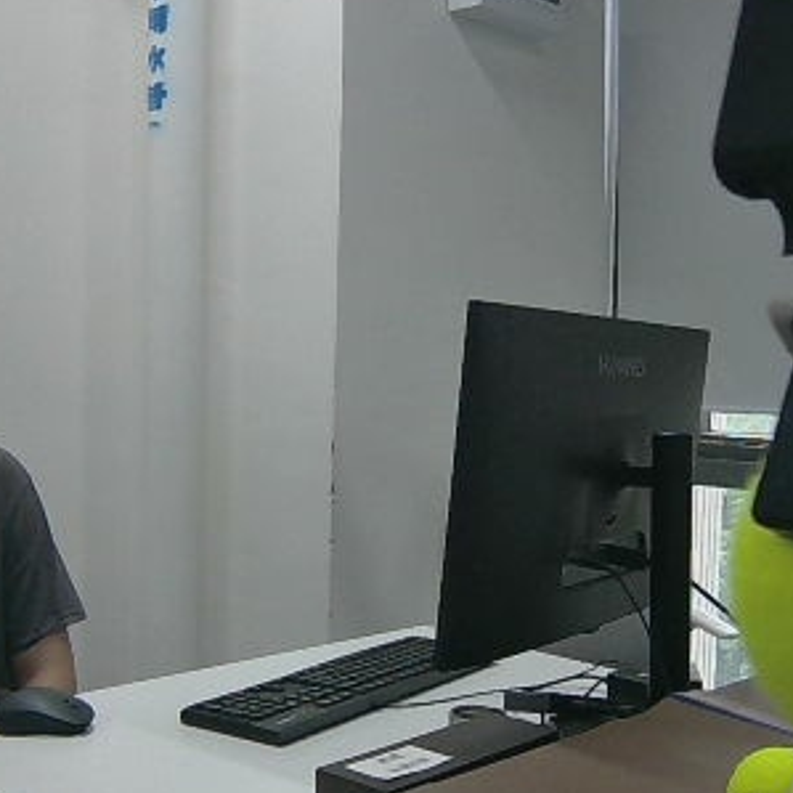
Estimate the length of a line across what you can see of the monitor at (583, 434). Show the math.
Physical span ~ 31.4 cm
Edges: (563, 637), (595, 315)
Span in pixels = sqrt((595 - 563)**2 + (637 - 315)**2) = 324 px
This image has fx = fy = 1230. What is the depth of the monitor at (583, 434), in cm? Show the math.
Distance from the camera = focal length * physical span / span in pixels = 1230 * 31.4 / 324 = 119.2 cm
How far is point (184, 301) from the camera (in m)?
2.563
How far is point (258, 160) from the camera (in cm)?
250.2
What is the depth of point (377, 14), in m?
2.436
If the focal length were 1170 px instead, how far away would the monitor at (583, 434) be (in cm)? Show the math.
Distance from the camera = focal length * physical span / span in pixels = 1170 * 31.4 / 324 = 113.4 cm
